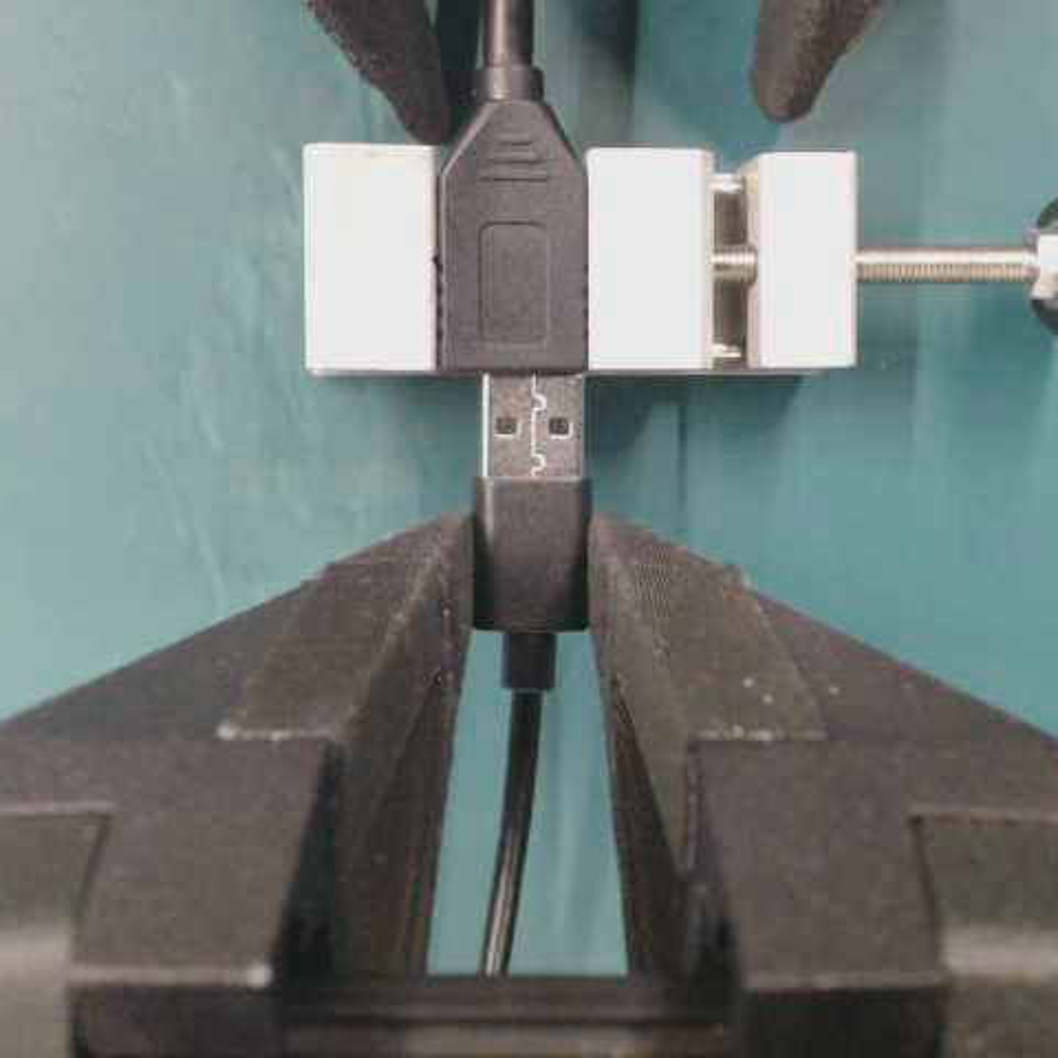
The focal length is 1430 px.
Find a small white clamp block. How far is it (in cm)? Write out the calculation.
Location: (373, 285)
Edge pixels: (370, 144), (370, 371)
Size in pixels = 371 - 144 = 227 px
Physical size ≈ 2.3 cm
Distance from the camera = focal length · physical size / size in pixels = 1430 · 2.3 / 227 = 14.5 cm
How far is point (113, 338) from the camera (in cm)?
16.9
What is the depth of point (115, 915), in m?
0.07
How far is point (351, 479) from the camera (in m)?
0.17
